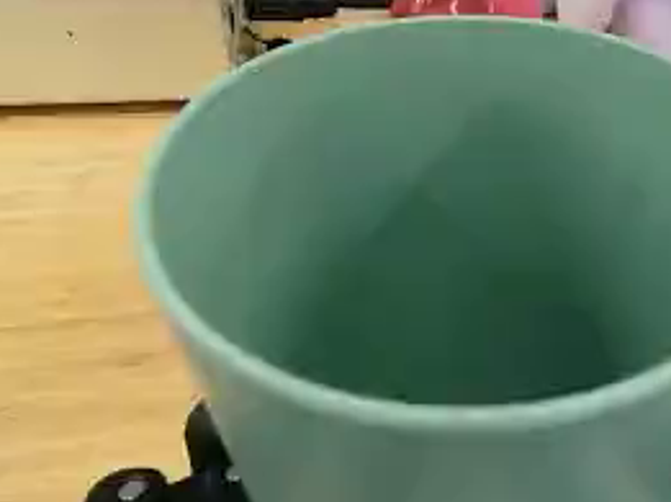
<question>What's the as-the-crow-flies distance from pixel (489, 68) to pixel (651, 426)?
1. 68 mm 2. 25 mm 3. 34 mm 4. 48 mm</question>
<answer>1</answer>
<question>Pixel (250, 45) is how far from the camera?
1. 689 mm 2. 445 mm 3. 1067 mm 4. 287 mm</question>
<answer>2</answer>
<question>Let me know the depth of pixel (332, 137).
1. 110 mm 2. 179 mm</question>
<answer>1</answer>
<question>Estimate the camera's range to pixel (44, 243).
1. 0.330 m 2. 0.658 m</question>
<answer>1</answer>
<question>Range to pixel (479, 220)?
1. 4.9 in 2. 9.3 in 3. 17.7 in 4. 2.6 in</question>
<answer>1</answer>
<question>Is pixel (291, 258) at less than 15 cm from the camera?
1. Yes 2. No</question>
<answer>1</answer>
